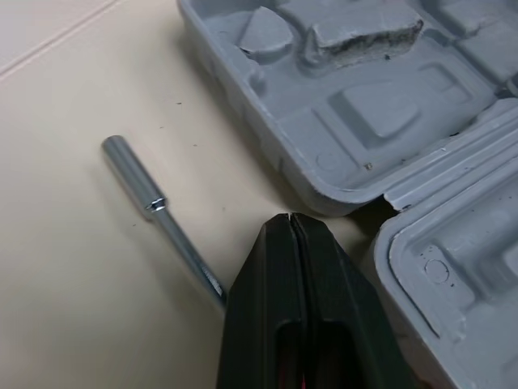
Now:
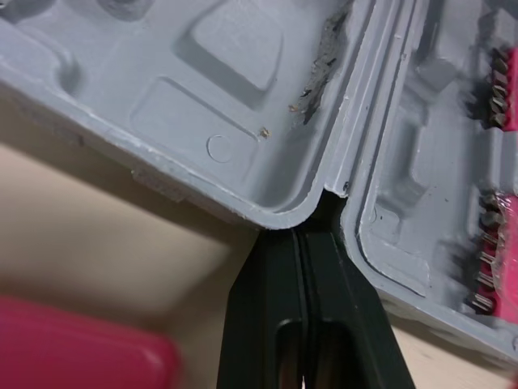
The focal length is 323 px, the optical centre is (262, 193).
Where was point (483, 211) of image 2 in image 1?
out of view
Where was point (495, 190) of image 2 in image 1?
out of view
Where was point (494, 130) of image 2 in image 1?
out of view
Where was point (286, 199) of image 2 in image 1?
moved
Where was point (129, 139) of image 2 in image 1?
moved
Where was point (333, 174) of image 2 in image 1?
moved
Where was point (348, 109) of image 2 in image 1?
moved
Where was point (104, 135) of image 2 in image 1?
moved
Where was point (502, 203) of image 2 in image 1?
out of view
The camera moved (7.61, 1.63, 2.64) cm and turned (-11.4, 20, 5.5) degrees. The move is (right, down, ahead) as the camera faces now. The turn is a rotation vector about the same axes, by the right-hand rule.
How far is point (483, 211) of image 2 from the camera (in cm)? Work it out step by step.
In image 1: out of view, so can't triangulate
Depth by eye ≈ 12.4 cm
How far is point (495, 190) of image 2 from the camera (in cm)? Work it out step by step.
In image 1: out of view, so can't triangulate
Depth by eye ≈ 12.4 cm
